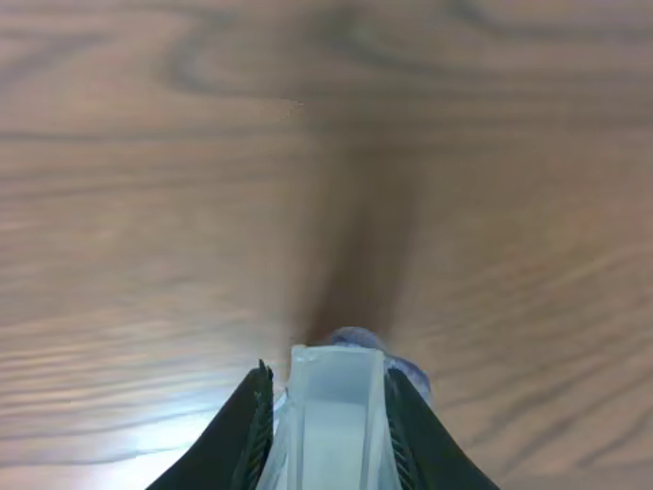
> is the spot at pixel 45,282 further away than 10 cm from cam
yes
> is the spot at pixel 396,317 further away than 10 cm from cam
yes
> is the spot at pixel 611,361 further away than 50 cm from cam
no
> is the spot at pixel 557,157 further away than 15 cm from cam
yes
